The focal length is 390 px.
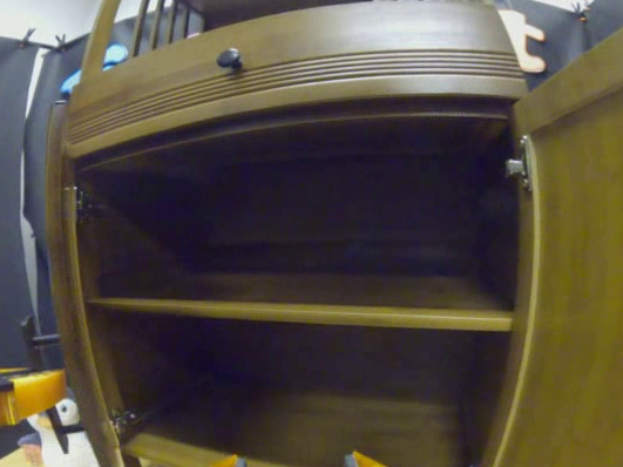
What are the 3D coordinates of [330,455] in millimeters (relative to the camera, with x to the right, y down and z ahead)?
(35, 387, 487)

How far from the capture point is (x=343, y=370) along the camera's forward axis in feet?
2.37

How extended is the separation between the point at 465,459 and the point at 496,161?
480 mm

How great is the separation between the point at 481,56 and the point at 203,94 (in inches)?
11.38

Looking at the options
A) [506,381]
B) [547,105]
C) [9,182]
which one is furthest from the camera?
[9,182]

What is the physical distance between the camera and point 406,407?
0.64m

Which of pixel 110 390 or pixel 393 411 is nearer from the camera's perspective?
pixel 110 390

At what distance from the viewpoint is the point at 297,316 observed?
36.1cm

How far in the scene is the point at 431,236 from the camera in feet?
2.09

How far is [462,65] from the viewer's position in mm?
306

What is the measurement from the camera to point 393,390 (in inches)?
27.22

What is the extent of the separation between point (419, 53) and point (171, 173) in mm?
474

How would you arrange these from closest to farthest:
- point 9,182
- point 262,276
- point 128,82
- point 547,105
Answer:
point 547,105 < point 128,82 < point 262,276 < point 9,182

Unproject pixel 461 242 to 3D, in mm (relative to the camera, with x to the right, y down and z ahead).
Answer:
(261, 8, 621)

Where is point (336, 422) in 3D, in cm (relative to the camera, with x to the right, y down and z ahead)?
(4.9, 37.9, 58.9)

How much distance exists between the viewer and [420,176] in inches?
25.25

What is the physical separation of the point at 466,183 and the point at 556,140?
1.337 feet

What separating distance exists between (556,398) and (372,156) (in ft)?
1.75

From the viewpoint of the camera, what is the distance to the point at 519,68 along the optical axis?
11.44 inches

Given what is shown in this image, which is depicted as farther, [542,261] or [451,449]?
[451,449]

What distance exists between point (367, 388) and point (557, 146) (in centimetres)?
65.5

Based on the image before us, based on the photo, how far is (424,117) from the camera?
344 mm

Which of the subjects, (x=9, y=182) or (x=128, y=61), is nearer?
(x=128, y=61)
